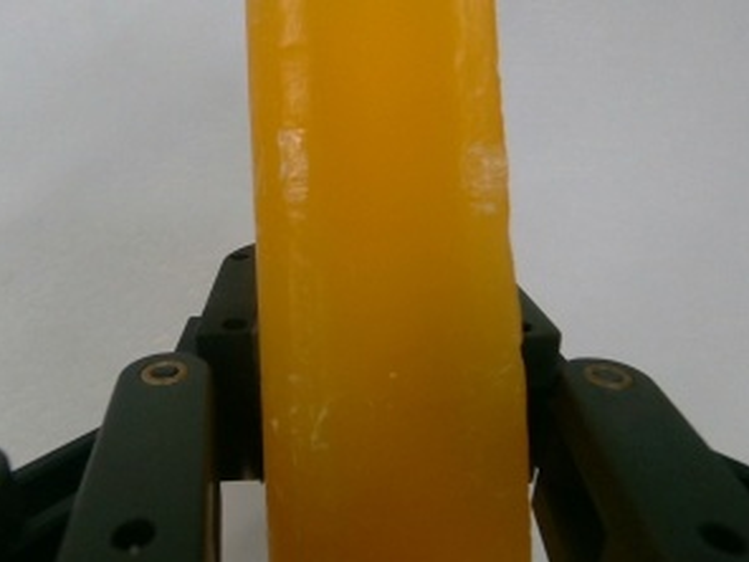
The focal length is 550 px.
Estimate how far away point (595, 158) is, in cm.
19.3
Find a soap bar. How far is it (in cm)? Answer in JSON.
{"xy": [396, 411], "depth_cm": 7.2}
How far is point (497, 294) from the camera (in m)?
0.07
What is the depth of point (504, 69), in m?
0.20
